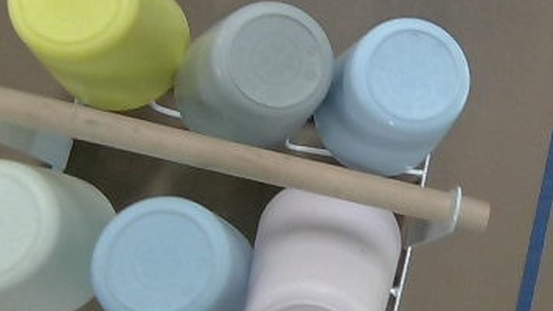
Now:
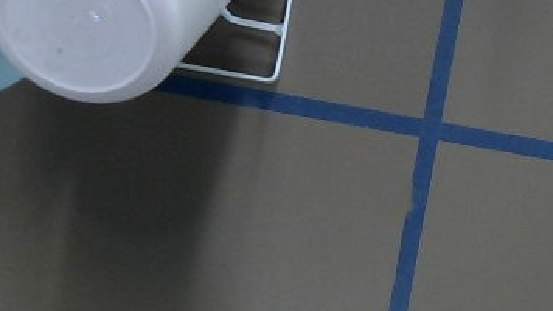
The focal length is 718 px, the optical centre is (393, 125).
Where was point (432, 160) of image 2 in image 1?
out of view
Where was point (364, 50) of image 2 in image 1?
[458, 308]
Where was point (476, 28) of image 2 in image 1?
[548, 294]
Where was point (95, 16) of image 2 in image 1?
out of view
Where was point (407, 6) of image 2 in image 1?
[494, 274]
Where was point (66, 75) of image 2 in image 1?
out of view
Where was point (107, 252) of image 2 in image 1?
out of view
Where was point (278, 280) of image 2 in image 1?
out of view
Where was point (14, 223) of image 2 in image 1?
out of view
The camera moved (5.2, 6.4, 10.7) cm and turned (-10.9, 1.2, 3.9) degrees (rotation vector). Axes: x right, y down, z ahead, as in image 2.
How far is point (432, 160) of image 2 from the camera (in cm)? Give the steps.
Match in image 1: out of view, so can't triangulate
Estimated depth ≈ 37.7 cm
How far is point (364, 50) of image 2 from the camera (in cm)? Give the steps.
Match in image 1: (458, 308)
Lens distortion: small
With the camera's turn undone = (458, 308) rotated by (10.9, -1.2, -3.9) degrees = (449, 163)
Disparity in y = 163 - 50 = 113 px
Pixels from centre = 163 - 125 = 38 px
Depth = (focal length × move down - pixels from centre × move ahead) / disparity = (718 × 6.4 - 38 × 10.7) / 113 = (4595.2 - 406.6) / 113 = 4188.6 / 113 = 37.1 cm
